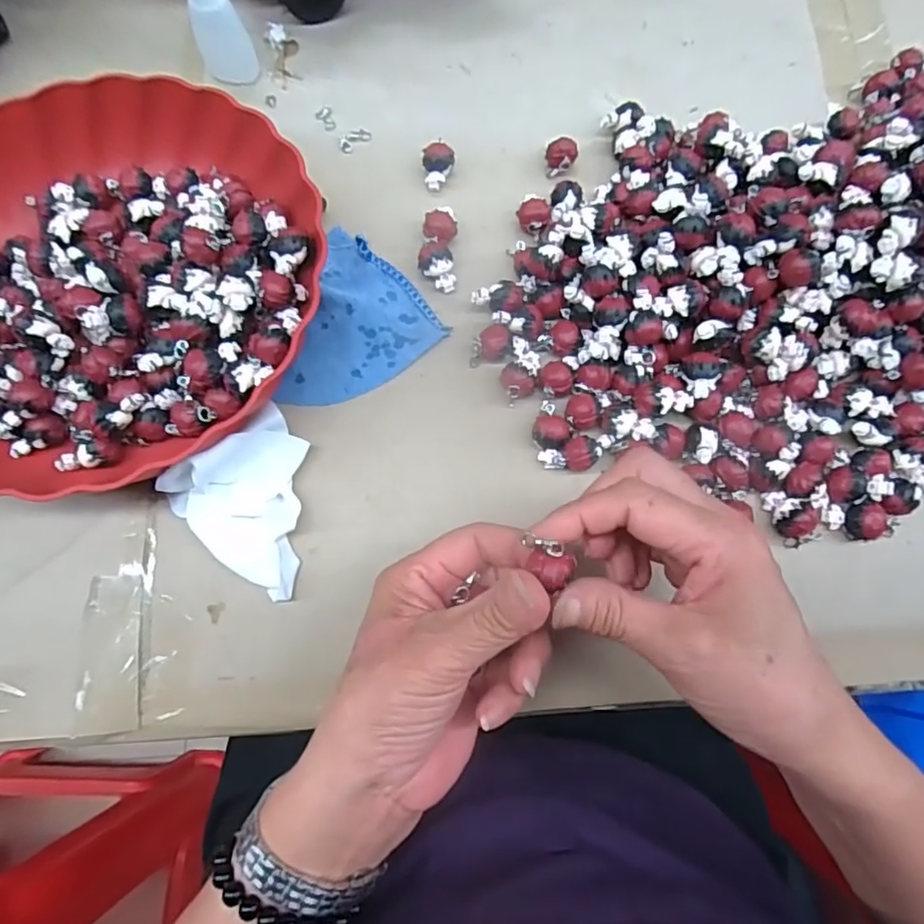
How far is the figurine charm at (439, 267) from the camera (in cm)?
33.9
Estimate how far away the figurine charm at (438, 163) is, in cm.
36.6
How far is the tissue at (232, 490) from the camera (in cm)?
28.8
